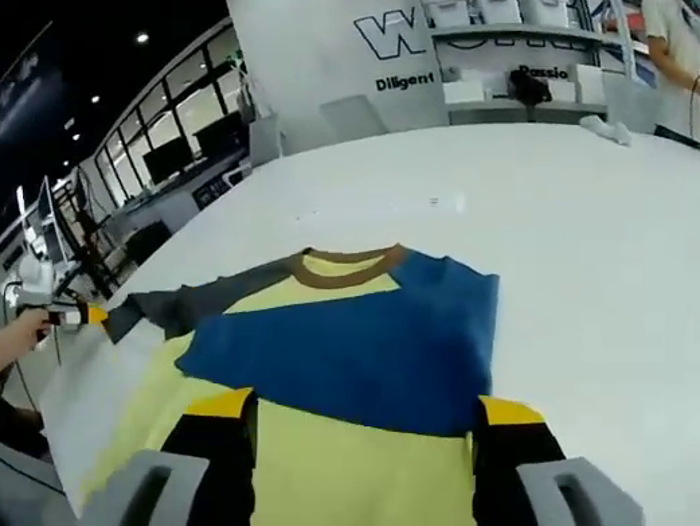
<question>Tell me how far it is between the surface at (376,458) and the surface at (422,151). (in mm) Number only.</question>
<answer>642</answer>
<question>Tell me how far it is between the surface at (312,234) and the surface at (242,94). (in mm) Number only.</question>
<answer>2435</answer>
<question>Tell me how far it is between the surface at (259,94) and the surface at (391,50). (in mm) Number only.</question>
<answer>1222</answer>
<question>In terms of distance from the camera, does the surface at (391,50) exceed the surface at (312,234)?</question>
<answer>Yes</answer>
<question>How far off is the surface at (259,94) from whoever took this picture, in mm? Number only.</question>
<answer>2141</answer>
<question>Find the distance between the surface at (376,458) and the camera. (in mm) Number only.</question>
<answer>147</answer>
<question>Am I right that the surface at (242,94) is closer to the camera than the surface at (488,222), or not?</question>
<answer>No</answer>
